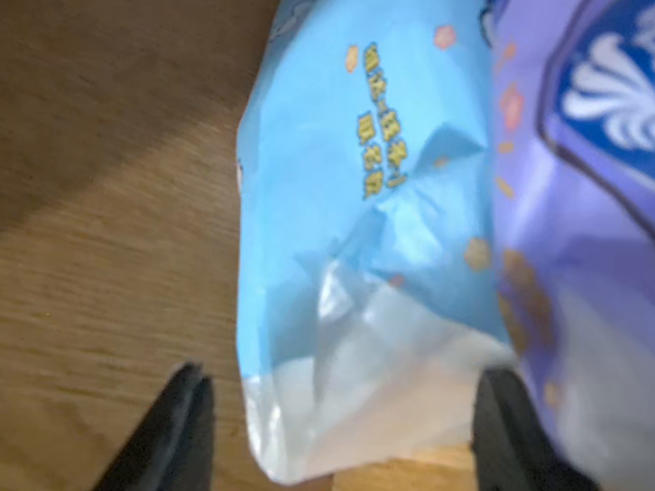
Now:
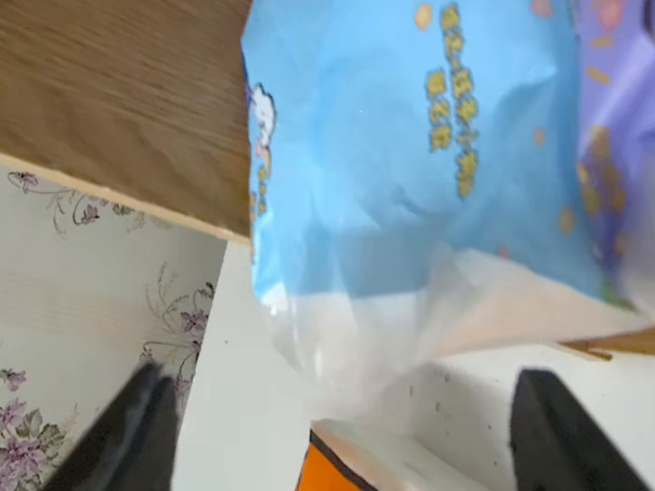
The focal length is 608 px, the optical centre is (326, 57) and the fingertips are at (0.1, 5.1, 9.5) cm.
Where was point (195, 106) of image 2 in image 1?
[150, 367]
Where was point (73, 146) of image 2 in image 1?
out of view
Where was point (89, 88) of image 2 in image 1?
[15, 373]
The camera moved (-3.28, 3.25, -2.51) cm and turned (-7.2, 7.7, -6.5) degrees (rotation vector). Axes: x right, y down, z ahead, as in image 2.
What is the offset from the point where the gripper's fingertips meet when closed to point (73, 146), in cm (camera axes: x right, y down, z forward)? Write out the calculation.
Match in image 1: out of view, so can't triangulate
Depth by eye ≈ 15.1 cm
Right of the camera = (x - centre x) * depth / focal length = (73 - 326) * 15.1 / 608 = -6.3 cm
Down from the camera = (y - centre y) * depth / focal length = (146 - 57) * 15.1 / 608 = 2.2 cm
Offset = (right, down, depth) - fingertips = (-6.3, 2.2, 15.1) - (0.1, 5.1, 9.5) = (-6.4, -2.9, 5.6) cm
Between the fingers? no
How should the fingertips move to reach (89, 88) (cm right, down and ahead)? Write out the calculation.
Match in image 1: (15, 373)
Lens distortion: small
With the camera's turn undone = (15, 373) rotated by (7.2, -7.7, 6.5) degrees = (-107, 261)
Disparity in x = -107 - 89 = -196 px
Pixels from centre = -107 - 326 = -433 px
Depth = (focal length * move right - pixels from centre * move ahead) / disparity = (608 * (-3.28) - (-433) * (-2.51)) / (-196) = (-1994.24 - 1086.83) / (-196) = -3081.07 / (-196) = 15.7 cm
Right of the camera = (x - centre x) * depth / focal length = (89 - 326) * 15.7 / 608 = -6.1 cm
Down from the camera = (y - centre y) * depth / focal length = (88 - 57) * 15.7 / 608 = 0.8 cm
Offset = (right, down, depth) - fingertips = (-6.1, 0.8, 15.7) - (0.1, 5.1, 9.5) = (-6.2, -4.3, 6.2) cm
Between the fingers? no
